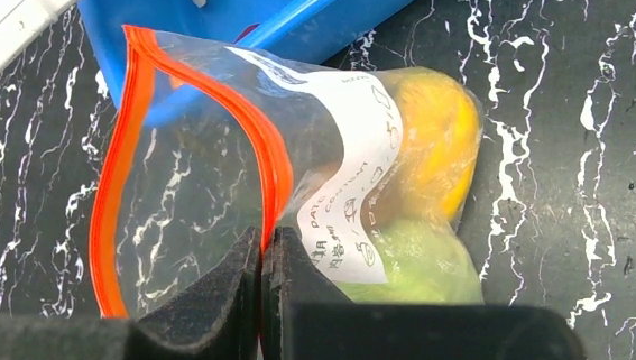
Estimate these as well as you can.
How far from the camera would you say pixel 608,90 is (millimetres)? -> approximately 374 mm
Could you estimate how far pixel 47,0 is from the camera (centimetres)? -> approximately 30.3 cm
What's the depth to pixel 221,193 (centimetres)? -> approximately 19.2 cm
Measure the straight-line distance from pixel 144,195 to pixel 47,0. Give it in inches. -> approximately 7.4 in
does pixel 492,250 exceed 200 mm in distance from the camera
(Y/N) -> Y
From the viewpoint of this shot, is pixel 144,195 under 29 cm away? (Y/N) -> Y
